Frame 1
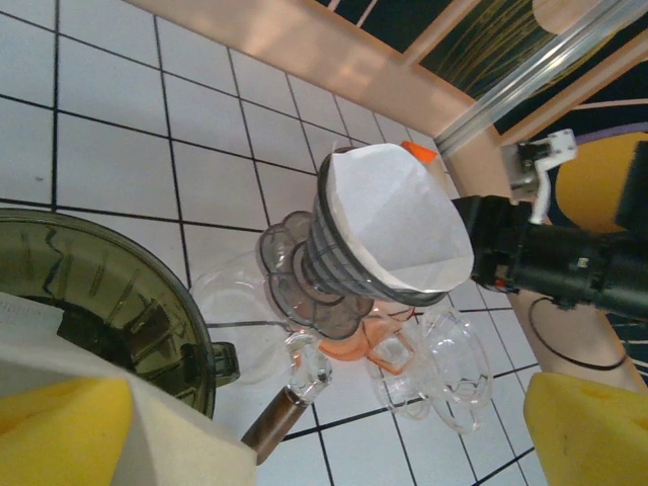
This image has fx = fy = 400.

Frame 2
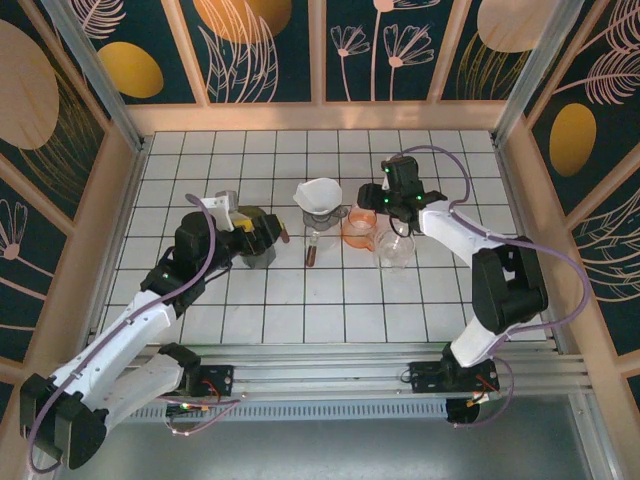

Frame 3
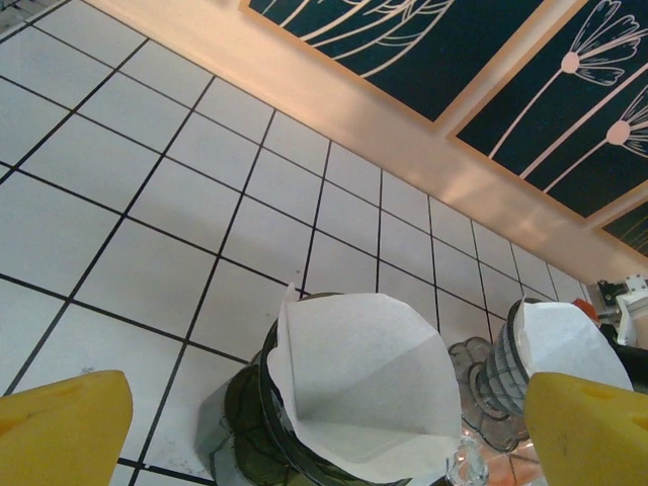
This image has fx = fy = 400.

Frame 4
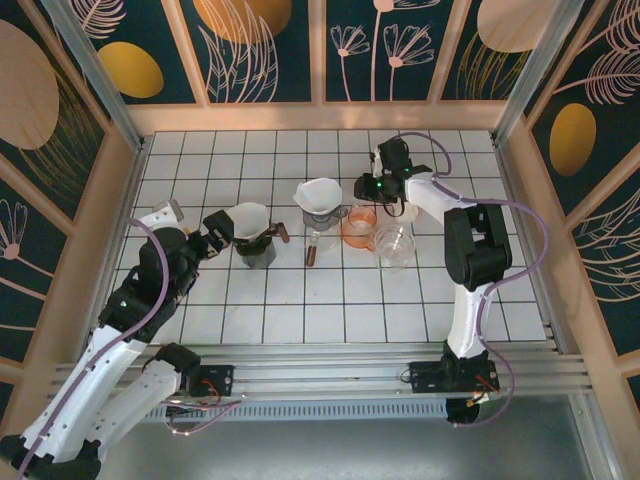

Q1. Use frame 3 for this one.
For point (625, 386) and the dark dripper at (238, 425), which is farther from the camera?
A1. point (625, 386)

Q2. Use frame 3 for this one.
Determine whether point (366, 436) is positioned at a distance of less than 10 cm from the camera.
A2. no

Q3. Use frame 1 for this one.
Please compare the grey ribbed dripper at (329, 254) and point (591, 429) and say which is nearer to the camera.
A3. point (591, 429)

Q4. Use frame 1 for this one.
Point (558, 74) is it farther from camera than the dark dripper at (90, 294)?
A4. yes

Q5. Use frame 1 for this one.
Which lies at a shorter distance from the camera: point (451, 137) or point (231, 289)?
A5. point (231, 289)

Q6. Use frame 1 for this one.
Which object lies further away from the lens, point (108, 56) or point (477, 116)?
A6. point (477, 116)

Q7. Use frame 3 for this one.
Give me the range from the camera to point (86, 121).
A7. 42.9 cm

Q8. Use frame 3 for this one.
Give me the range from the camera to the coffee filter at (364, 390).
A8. 23.5 cm

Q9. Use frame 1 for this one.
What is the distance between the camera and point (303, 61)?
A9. 61.6 cm

